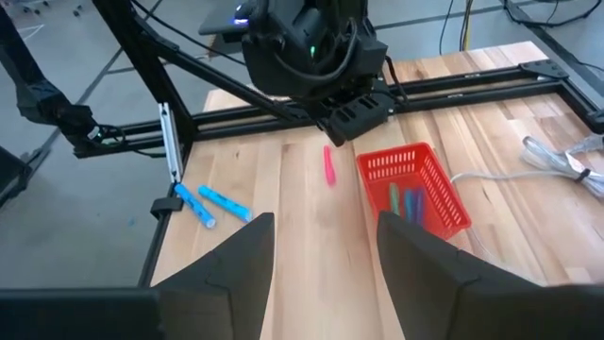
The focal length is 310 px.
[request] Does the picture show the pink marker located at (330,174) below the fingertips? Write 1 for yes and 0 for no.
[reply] 0
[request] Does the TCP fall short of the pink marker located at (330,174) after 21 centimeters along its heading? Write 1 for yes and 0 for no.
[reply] 1
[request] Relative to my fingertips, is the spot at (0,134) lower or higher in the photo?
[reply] Higher
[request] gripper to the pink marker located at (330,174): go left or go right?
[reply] Right
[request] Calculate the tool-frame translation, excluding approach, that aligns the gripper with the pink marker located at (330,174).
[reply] Right: 4.4 centimeters; down: 13.6 centimeters
